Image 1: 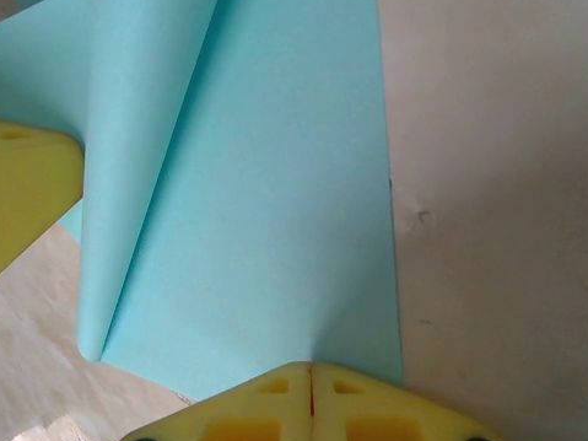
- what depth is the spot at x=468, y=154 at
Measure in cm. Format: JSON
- {"answer_cm": 6.3}
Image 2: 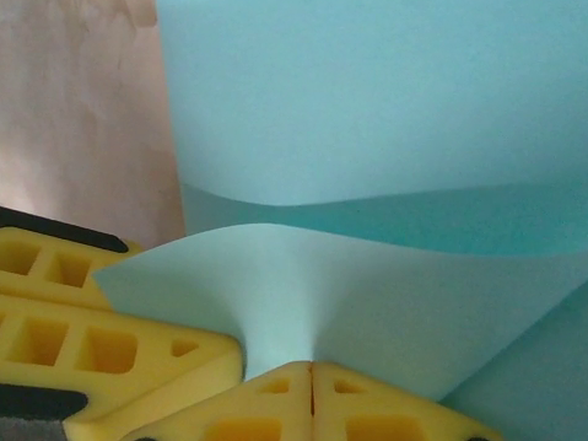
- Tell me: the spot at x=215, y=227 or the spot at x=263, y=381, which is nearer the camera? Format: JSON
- {"answer": "spot at x=263, y=381"}
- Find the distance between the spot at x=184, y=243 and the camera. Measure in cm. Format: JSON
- {"answer_cm": 10.1}
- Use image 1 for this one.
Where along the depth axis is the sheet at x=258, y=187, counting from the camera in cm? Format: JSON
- {"answer_cm": 8.8}
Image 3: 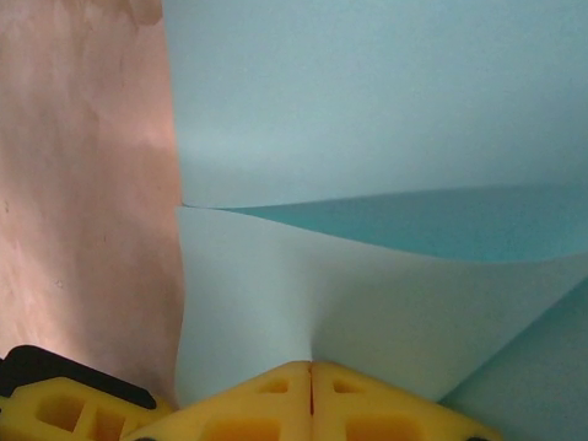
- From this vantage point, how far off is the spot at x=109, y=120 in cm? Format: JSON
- {"answer_cm": 13.7}
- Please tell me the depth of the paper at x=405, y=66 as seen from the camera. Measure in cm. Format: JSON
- {"answer_cm": 7.1}
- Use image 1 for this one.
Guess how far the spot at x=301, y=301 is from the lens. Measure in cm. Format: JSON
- {"answer_cm": 9.0}
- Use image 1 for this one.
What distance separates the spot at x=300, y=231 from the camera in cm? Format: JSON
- {"answer_cm": 8.5}
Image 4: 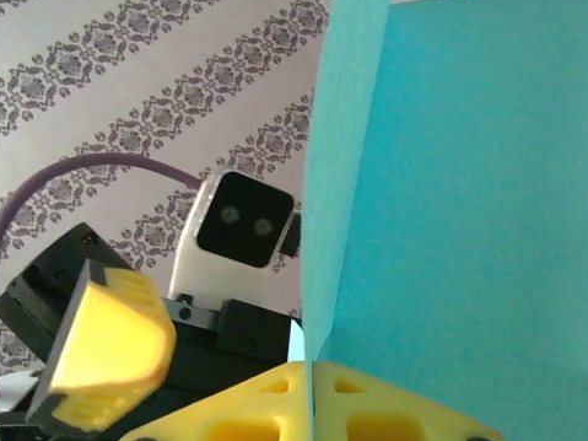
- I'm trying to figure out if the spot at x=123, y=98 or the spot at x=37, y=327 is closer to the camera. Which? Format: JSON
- {"answer": "spot at x=37, y=327"}
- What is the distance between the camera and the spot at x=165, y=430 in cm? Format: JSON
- {"answer_cm": 6.8}
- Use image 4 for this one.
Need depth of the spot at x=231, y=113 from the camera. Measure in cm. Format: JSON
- {"answer_cm": 77.2}
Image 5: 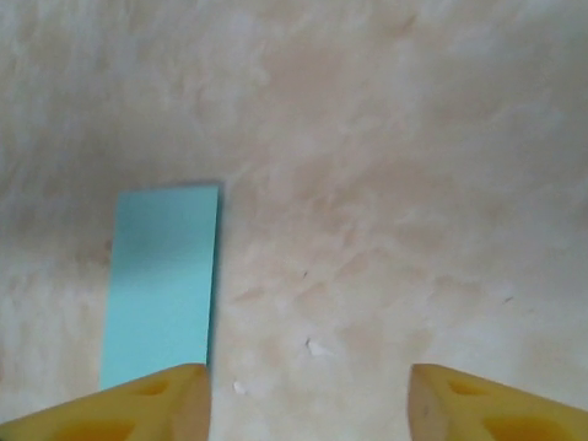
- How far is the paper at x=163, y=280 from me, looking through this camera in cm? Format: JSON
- {"answer_cm": 29.1}
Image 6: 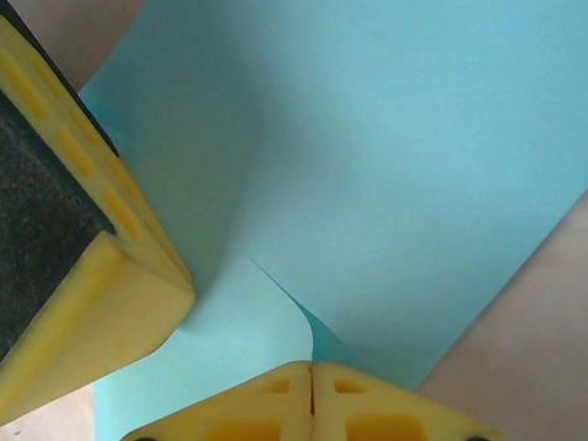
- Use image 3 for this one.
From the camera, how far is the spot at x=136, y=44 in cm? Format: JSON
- {"answer_cm": 12.1}
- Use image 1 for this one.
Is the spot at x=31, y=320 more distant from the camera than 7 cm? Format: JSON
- {"answer": true}
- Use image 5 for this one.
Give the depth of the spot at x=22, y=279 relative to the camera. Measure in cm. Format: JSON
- {"answer_cm": 39.4}
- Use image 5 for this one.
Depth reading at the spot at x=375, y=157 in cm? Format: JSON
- {"answer_cm": 21.7}
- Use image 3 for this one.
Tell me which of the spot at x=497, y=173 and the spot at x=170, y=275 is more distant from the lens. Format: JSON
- {"answer": "spot at x=170, y=275"}
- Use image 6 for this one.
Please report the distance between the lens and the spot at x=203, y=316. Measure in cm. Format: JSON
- {"answer_cm": 10.4}
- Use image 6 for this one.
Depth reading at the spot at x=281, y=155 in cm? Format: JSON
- {"answer_cm": 9.8}
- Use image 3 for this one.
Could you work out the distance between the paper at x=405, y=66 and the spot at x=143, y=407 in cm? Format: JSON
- {"answer_cm": 11.0}
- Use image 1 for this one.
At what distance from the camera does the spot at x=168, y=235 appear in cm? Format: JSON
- {"answer_cm": 10.8}
